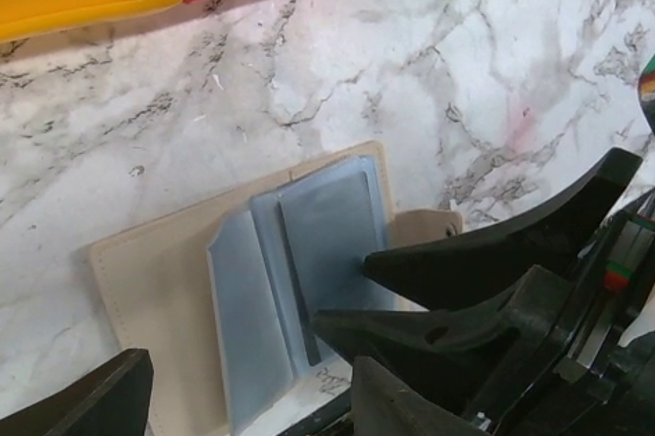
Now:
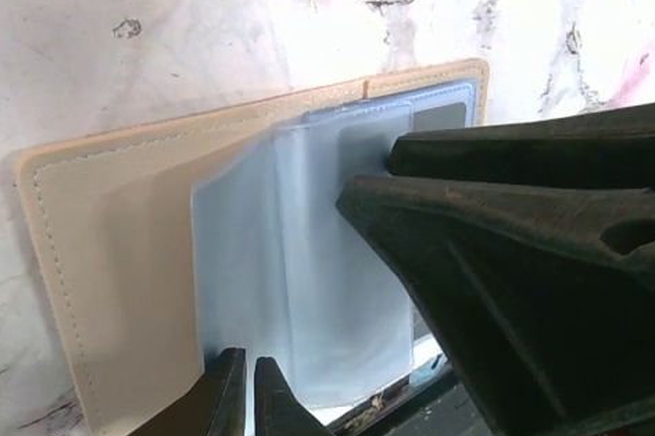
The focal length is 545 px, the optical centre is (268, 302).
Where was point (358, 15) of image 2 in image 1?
[276, 134]
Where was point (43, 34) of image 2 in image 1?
[93, 182]
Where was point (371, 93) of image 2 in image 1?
[295, 177]
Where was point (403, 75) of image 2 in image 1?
[316, 162]
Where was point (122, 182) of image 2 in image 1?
[144, 254]
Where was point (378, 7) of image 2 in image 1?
[289, 126]
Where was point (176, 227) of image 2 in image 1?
[180, 276]
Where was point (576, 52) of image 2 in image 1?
[458, 120]
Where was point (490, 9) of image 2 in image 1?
[374, 109]
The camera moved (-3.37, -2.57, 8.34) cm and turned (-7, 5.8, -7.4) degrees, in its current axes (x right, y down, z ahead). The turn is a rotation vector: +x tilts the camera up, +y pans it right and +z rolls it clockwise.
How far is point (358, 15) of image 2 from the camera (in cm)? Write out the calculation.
Same point in image 1: (276, 134)
Lens distortion: small
Corrected for the turn = (276, 134) rotated by (7, -5.8, 7.4) degrees = (247, 57)
Parallax in x = 247 - 358 = -111 px
Pixels from centre = 247 - 268 = -21 px
Depth = (focal length * move right - pixels from centre * move ahead) / parallax = (545 * (-3.37) - (-21) * 8.34) / (-111) = (-1836.65 - (-175.14)) / (-111) = -1661.51 / (-111) = 15.0 cm
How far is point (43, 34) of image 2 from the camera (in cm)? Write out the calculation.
Same point in image 1: (93, 182)
Lens distortion: small
Corrected for the turn = (93, 182) rotated by (7, -5.8, 7.4) degrees = (45, 76)
Parallax in y = 76 - 34 = 42 px
Pixels from centre = 76 - 302 = -226 px
Depth = (focal length * move down - pixels from centre * move ahead) / parallax = (545 * (-2.57) - (-226) * 8.34) / 42 = (-1400.65 - (-1884.84)) / 42 = 484.19 / 42 = 11.5 cm
